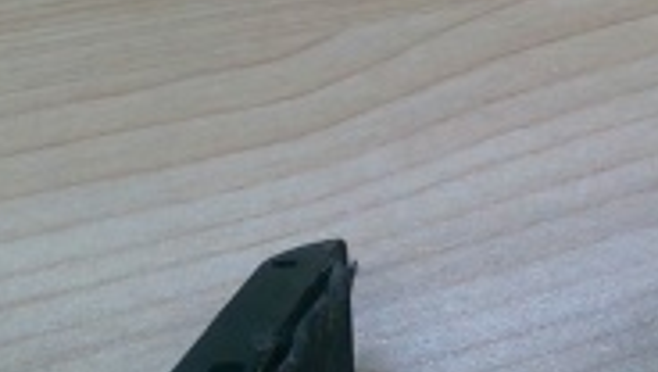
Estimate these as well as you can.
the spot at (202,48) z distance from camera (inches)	5.9
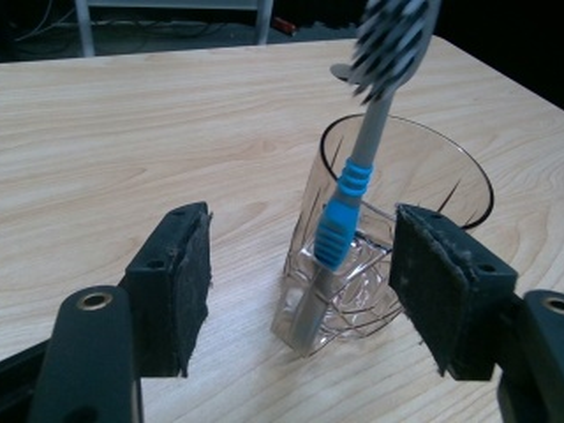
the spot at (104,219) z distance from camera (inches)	9.4
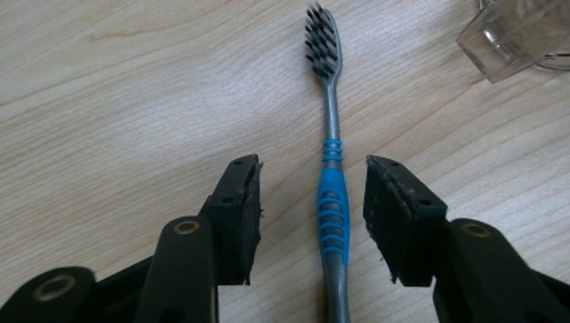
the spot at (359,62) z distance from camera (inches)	5.1
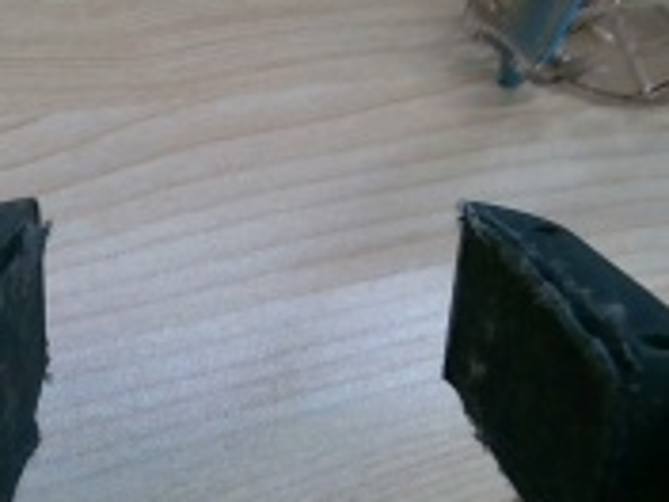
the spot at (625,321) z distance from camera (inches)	3.2
